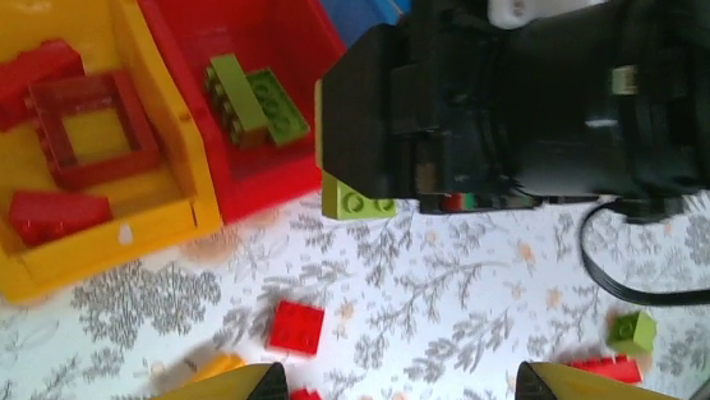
Poking the red lego at (54, 61) so it drifts away from the small lime green lego at (634, 331): right or left side, as the camera sees it? -> right
If you guide a person sharing the camera's view toward the red lego at (54, 61) by clock directions, with 12 straight ahead, is it closer to 3 o'clock or 9 o'clock? -> 9 o'clock
